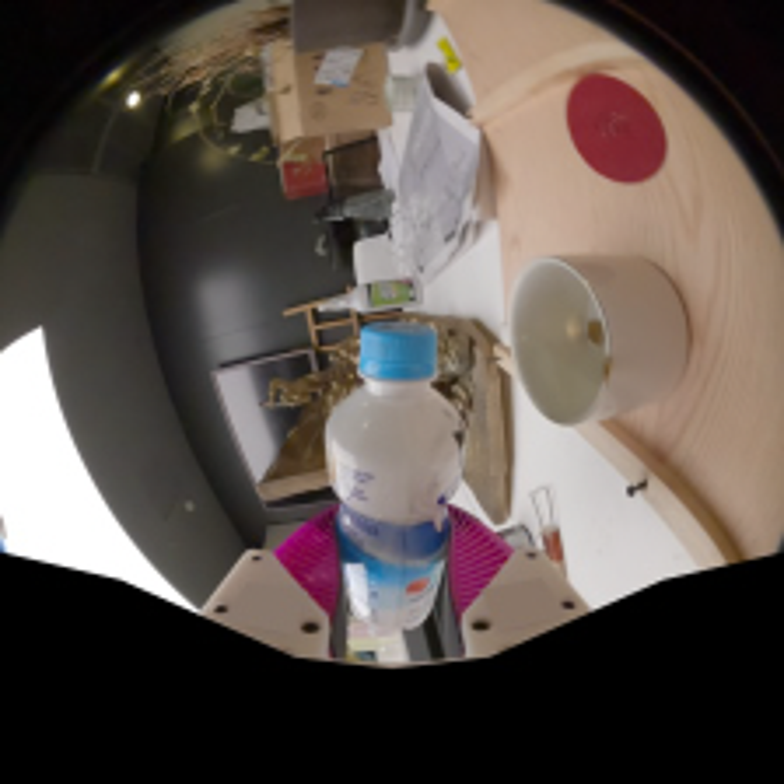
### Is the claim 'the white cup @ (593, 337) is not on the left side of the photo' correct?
yes

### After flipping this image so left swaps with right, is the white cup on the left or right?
left

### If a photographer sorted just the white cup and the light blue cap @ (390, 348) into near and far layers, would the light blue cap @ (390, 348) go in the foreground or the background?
the foreground

